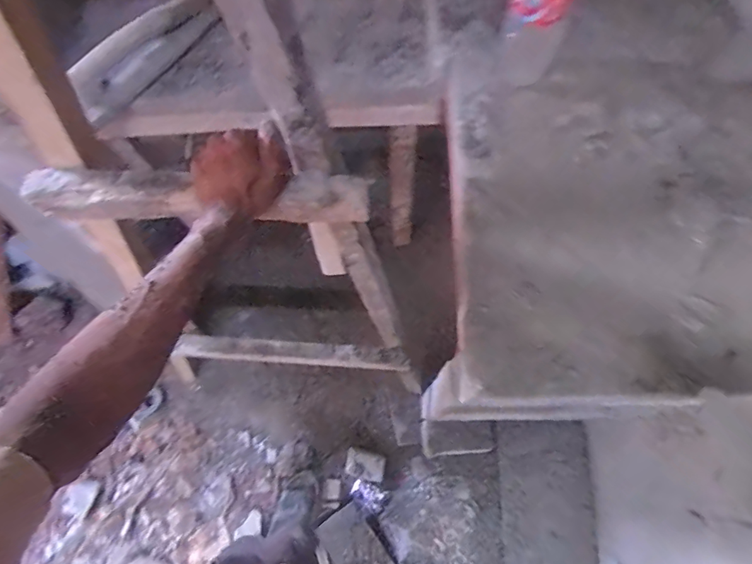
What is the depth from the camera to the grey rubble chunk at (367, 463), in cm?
146.7
